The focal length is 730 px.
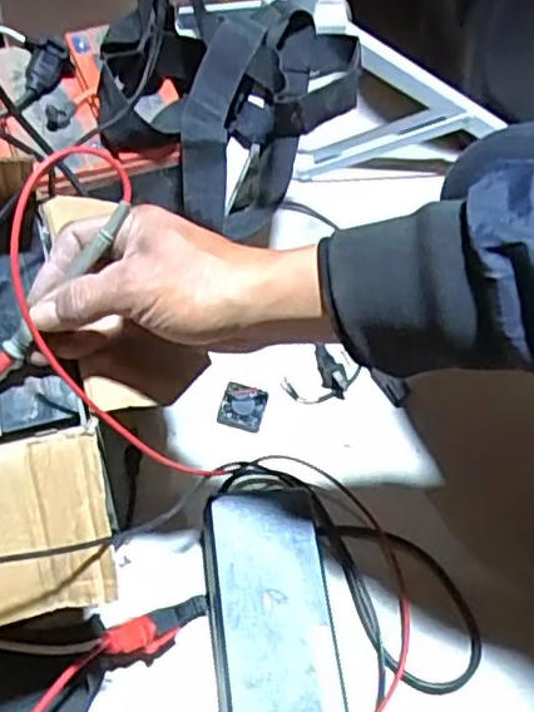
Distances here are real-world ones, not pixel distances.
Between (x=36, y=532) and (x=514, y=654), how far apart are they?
38.3 centimetres

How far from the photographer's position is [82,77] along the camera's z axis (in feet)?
2.029

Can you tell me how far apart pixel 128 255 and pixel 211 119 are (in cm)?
24.5

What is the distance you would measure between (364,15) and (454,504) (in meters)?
0.568

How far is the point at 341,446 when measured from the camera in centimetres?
65.6

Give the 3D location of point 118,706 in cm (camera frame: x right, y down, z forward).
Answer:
(-13.9, 32.4, 68.1)

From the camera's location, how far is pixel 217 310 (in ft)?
1.221

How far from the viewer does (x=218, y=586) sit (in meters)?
0.517

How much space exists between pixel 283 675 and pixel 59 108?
46.8 cm

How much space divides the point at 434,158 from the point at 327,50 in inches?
11.31

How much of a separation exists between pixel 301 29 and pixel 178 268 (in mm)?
346

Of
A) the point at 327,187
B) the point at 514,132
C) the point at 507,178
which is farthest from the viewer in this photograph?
the point at 327,187

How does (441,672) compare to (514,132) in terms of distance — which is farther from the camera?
(441,672)

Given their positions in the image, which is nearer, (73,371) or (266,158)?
(73,371)

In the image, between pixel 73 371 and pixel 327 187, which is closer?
pixel 73 371

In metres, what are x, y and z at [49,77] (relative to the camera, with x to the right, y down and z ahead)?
(-0.181, -0.233, 0.593)

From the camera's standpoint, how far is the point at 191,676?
0.712 m

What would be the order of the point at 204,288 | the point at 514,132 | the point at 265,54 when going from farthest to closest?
the point at 265,54, the point at 514,132, the point at 204,288

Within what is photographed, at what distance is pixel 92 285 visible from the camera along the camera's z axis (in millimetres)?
378

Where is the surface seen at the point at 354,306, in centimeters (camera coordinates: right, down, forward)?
(4.2, -2.4, 36.1)

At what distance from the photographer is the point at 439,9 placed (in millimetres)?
872

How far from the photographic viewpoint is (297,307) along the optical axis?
37.3 cm

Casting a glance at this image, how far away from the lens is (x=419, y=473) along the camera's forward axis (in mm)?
647
